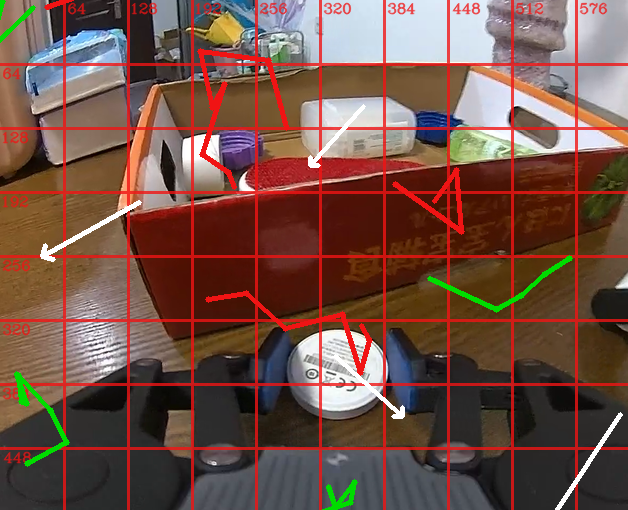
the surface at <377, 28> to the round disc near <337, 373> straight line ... 140.6 cm
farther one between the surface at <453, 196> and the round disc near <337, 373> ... the surface at <453, 196>
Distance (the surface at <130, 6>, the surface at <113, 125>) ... 437.5 cm
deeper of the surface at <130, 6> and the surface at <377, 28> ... the surface at <130, 6>
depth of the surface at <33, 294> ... 20.2 cm
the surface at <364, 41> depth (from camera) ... 134.6 cm
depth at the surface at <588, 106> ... 55.8 cm
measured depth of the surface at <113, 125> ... 36.0 cm
